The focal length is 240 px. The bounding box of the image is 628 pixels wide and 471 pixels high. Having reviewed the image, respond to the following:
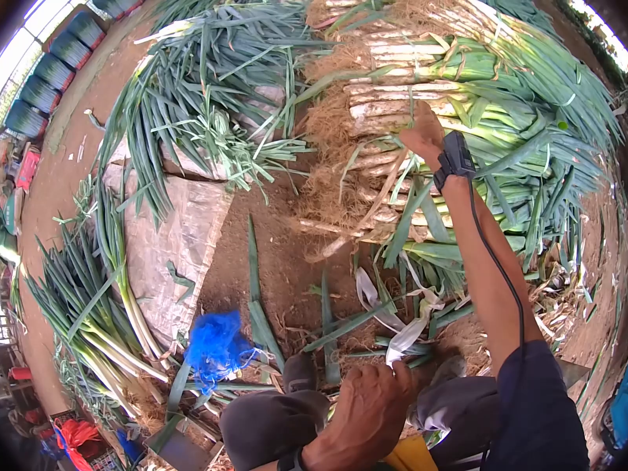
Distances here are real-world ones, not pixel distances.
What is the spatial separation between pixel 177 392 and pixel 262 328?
0.41 meters

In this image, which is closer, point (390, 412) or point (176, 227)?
point (390, 412)

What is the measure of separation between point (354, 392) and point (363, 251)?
49.3 centimetres

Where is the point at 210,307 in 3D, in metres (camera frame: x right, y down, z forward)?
(-0.326, 0.223, 0.686)

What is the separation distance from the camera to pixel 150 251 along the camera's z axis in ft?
2.35

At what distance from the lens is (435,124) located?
354mm

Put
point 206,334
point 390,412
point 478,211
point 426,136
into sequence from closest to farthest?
point 390,412 → point 478,211 → point 426,136 → point 206,334

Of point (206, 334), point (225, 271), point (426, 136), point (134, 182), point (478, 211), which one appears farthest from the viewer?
point (134, 182)

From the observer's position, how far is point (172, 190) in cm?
73.8

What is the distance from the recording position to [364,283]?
0.66 m

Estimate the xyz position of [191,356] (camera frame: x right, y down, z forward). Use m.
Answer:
(-0.386, 0.378, 0.620)

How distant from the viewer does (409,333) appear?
2.005 feet

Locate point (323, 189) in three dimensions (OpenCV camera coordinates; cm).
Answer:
(2.2, -11.5, 59.9)

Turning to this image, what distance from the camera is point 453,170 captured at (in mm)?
279

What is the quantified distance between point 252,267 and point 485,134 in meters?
0.70

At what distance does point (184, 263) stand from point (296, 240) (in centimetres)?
37.4

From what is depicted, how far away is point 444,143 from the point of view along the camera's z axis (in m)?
0.29

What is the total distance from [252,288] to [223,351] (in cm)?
21.2

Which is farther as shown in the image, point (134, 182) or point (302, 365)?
point (134, 182)

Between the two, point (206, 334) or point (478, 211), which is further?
point (206, 334)

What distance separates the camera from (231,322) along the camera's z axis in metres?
0.60

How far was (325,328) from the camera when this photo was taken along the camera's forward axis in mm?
639

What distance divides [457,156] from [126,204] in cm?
101.5
